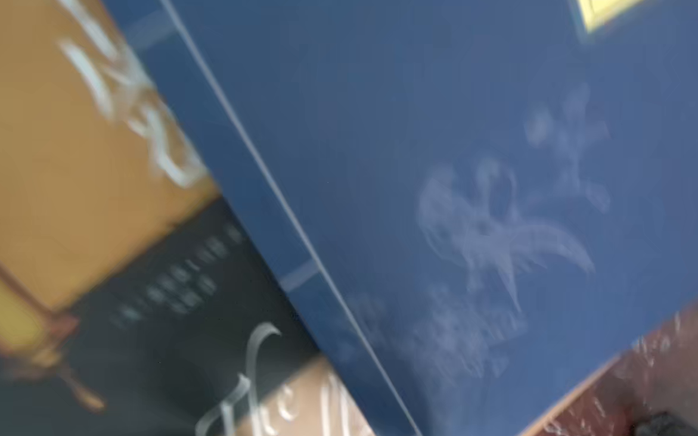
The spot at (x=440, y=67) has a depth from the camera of 8.7cm.
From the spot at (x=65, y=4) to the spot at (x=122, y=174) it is 2.9cm.
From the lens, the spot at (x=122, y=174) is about 8.4cm away.
